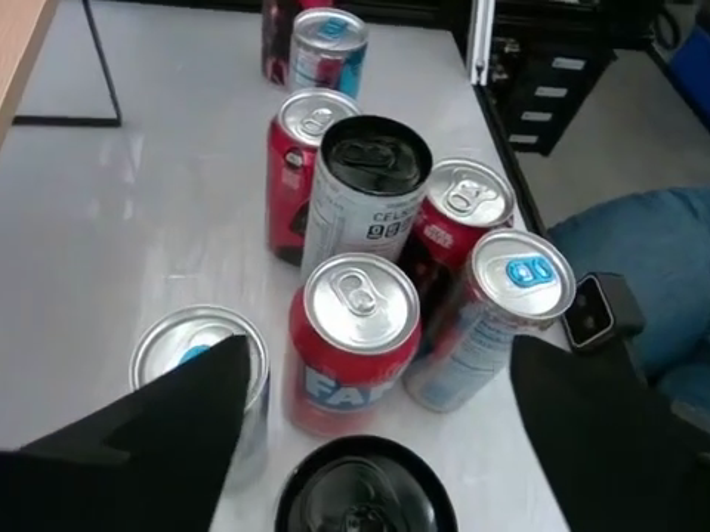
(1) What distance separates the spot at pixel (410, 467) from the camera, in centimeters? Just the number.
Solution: 15.1
